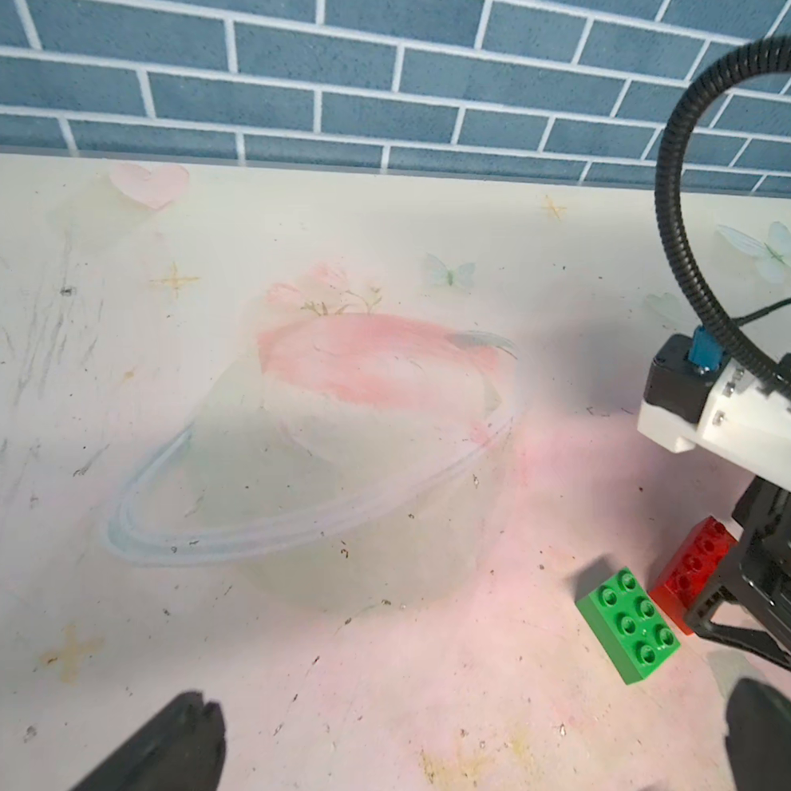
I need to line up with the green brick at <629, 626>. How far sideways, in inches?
3.3 in to the right

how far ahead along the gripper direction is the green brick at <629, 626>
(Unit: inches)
Approximately 5.6 in

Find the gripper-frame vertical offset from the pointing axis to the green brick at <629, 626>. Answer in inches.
5.9 in down

